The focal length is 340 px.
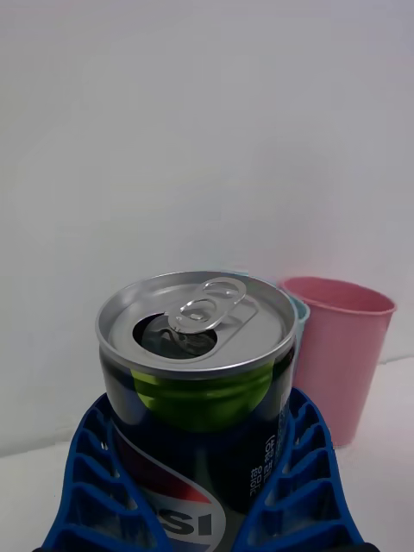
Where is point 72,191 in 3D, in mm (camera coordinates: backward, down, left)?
(-390, -99, 154)

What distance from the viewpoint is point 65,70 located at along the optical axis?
35.6 centimetres

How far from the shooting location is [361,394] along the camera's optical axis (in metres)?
0.49

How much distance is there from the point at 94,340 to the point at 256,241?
276 mm

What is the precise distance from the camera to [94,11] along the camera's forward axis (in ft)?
1.16

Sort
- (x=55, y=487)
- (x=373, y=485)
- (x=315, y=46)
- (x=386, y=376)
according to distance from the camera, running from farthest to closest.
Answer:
(x=386, y=376), (x=315, y=46), (x=373, y=485), (x=55, y=487)

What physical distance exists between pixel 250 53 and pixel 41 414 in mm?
550

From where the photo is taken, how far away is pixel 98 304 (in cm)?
44.0

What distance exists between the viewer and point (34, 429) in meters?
0.45

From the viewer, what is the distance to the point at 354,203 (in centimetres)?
59.6

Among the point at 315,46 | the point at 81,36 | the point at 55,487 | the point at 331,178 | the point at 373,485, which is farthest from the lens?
the point at 331,178

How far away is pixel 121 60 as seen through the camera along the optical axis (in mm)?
377

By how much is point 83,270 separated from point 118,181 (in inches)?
4.62

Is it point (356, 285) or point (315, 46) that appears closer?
point (315, 46)

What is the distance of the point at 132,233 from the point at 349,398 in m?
0.38

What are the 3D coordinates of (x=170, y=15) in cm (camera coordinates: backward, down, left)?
(-38.7, -30.3, 4.1)

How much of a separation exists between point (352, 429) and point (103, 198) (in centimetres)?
48.0

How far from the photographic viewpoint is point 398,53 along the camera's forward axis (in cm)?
55.3

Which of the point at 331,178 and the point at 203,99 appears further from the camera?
the point at 331,178

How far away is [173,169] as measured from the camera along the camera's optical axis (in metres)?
0.44

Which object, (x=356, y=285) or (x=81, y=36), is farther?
(x=356, y=285)

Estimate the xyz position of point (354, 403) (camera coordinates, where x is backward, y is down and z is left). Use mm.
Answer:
(-486, 181, -215)

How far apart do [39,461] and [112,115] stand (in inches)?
17.19
